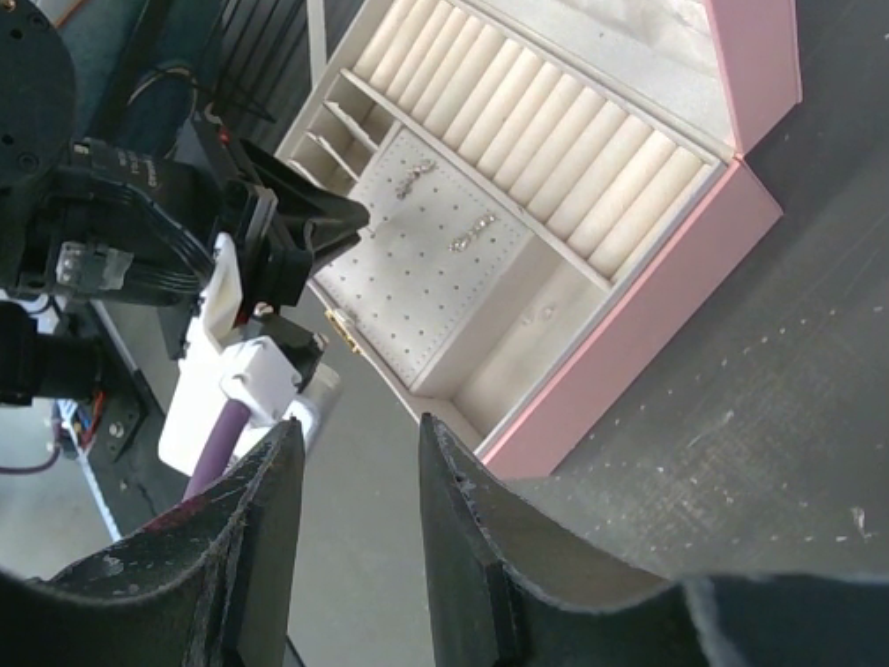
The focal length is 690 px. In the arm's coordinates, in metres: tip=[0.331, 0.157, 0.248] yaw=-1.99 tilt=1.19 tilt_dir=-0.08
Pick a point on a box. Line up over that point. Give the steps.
Box: at (544, 96)
Where the gripper would land: (676, 456)
Offset right in the image ≈ -0.027 m
Offset up in the image ≈ 0.164 m
Image right, in the arm's axes = (cos(yaw), sin(yaw)) = (cos(-1.99), sin(-1.99)) = (-0.407, -0.913)
Image up, in the arm's axes = (-sin(yaw), cos(yaw)) = (0.913, -0.407)
Move = offset right × image right + offset up × image up = -0.027 × (-0.407, -0.913) + 0.164 × (0.913, -0.407) = (0.161, -0.042) m
New position = tip + move = (0.331, 0.157) + (0.161, -0.042) = (0.492, 0.115) m
Length of the move = √(0.161² + (-0.042)²) = 0.166 m
Lined up before the move (within 0.02 m)? 0.166 ≥ 0.02, so no
